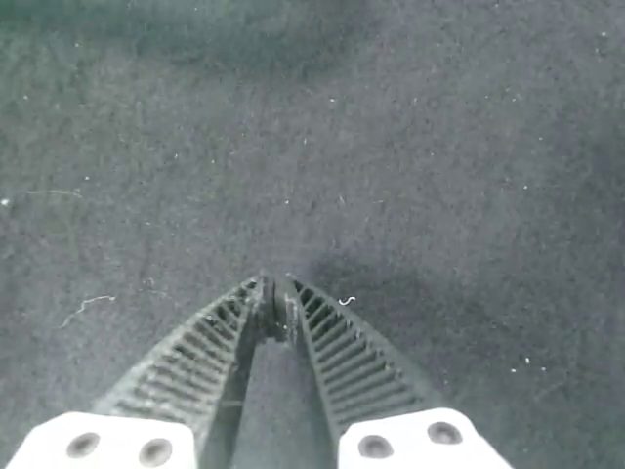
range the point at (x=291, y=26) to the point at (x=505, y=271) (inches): 4.1
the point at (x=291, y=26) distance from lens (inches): 5.8
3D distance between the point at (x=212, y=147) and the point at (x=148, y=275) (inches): 1.8
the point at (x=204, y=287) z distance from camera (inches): 5.6
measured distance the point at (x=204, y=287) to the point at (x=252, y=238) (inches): 0.9
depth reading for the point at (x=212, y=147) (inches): 5.7
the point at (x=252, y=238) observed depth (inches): 5.6
